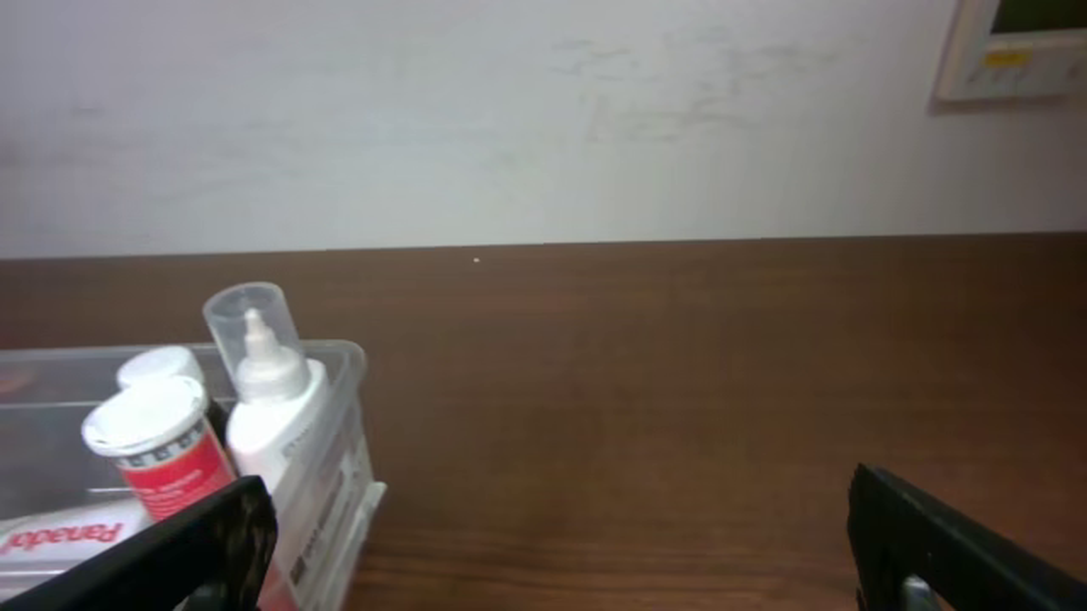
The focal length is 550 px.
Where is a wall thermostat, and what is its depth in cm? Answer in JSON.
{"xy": [1016, 43], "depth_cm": 49.0}
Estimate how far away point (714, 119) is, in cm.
55.7
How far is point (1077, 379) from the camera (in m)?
0.373
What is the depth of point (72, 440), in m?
0.320
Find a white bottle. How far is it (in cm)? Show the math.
Location: (281, 381)
Endpoints: (239, 396), (320, 410)
Size in pixels = sqrt((320 - 239)^2 + (410 - 396)^2) = 82 px
Real size: about 3.4 cm
Distance from the camera = focal length * real size / size in pixels = 550 * 3.4 / 82 = 22.8 cm
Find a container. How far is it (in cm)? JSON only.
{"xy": [58, 382], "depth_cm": 30.1}
